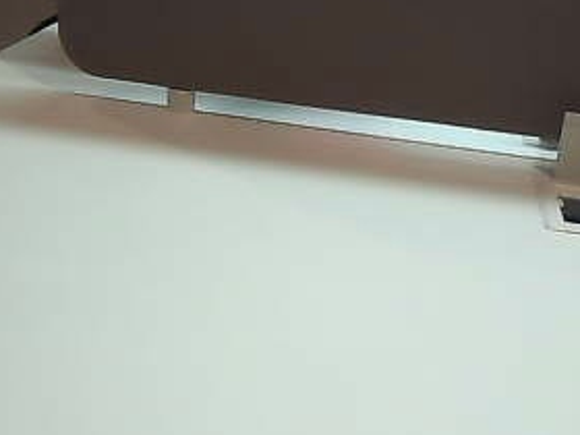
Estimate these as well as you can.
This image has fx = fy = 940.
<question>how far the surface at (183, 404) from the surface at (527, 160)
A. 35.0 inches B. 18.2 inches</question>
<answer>B</answer>
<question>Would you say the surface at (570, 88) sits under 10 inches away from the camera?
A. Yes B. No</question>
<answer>B</answer>
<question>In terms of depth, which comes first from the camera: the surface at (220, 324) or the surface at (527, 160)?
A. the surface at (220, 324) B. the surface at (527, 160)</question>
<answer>A</answer>
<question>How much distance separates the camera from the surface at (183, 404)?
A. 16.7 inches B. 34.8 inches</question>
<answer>A</answer>
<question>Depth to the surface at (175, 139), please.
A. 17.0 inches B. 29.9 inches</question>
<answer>B</answer>
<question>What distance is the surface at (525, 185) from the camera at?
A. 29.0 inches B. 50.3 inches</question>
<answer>A</answer>
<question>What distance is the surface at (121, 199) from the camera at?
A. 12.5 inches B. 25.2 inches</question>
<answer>B</answer>
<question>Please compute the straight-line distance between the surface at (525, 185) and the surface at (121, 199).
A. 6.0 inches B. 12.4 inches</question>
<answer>B</answer>
